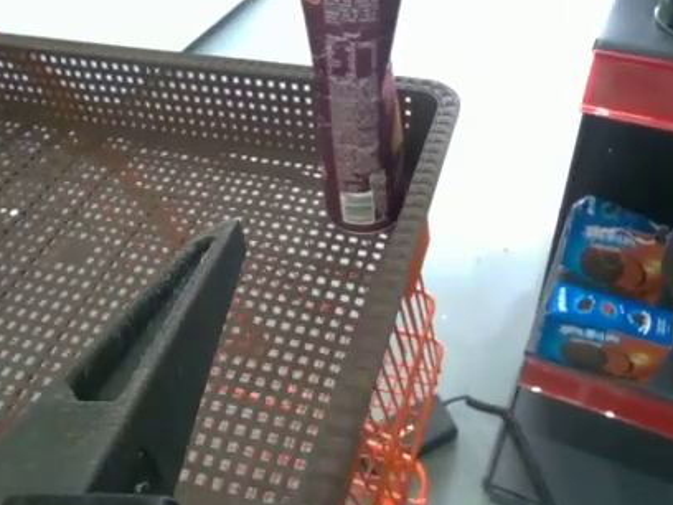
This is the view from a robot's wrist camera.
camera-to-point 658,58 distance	0.32 m.
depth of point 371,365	0.28 m.
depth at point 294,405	0.36 m.
